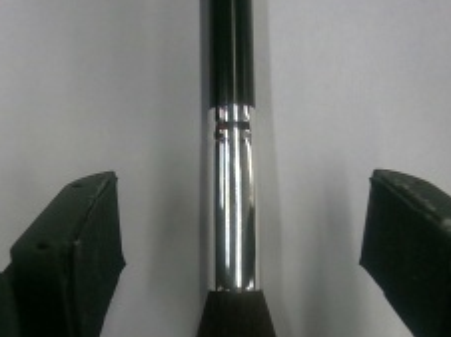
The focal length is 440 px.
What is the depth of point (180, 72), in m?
0.12
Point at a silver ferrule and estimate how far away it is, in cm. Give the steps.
Location: (232, 230)
Edges: (234, 104), (234, 290)
Span in the image = 290 - 104 = 186 px
Real span ≈ 4.7 cm
Depth = focal length × real span / span in the image = 440 × 4.7 / 186 = 11.1 cm
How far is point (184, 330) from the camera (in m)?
0.12
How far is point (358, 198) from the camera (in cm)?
12.1
